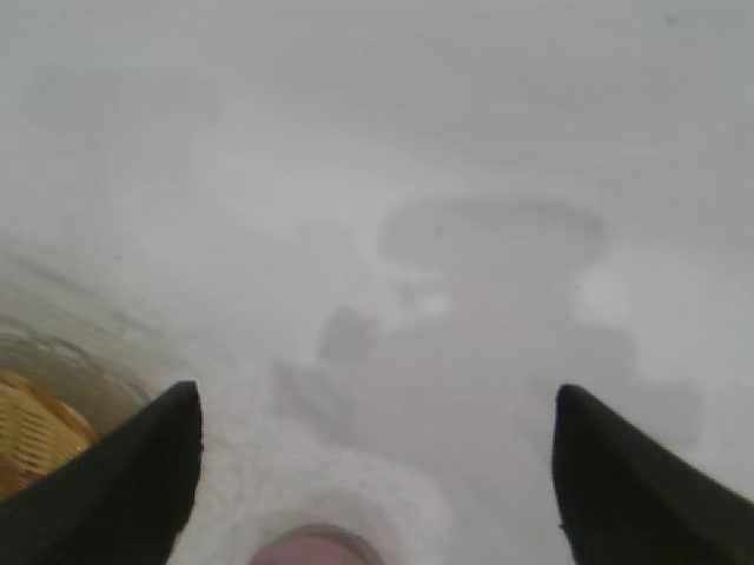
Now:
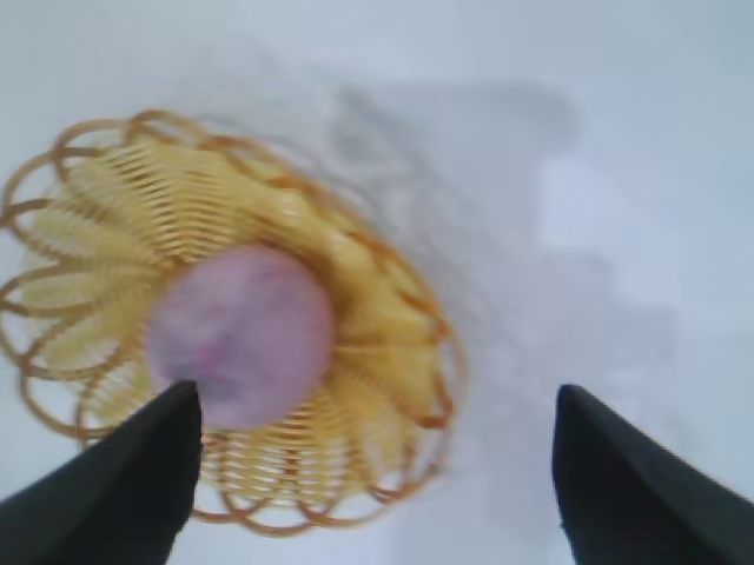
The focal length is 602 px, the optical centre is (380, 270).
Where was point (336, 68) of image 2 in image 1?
[41, 260]
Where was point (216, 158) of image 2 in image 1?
out of view
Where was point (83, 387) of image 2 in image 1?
out of view
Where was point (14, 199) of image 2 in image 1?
out of view
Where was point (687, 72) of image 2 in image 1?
[291, 200]
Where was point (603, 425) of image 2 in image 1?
on the gripper
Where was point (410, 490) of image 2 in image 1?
out of view
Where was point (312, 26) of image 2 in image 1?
[19, 233]
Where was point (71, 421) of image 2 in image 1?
out of view
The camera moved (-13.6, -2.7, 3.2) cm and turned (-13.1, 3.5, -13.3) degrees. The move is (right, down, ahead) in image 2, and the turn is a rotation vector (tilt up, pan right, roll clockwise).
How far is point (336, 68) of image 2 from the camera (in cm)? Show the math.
Match in image 1: (41, 260)
Lens distortion: small
With the camera's turn undone = (41, 260) rotated by (13.1, -3.5, 13.3) degrees = (3, 27)
Parallax in x = 3 - 336 = -333 px
Pixels from centre = 3 - 380 = -377 px
Depth = (focal length * move right - pixels from centre * move ahead) / parallax = (602 * (-13.6) - (-377) * 3.2) / (-333) = (-8187.2 - (-1206.4)) / (-333) = -6980.8 / (-333) = 21.0 cm
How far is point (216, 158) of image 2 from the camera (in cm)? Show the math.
Match in image 1: out of view, so can't triangulate
Depth ≈ 22.6 cm
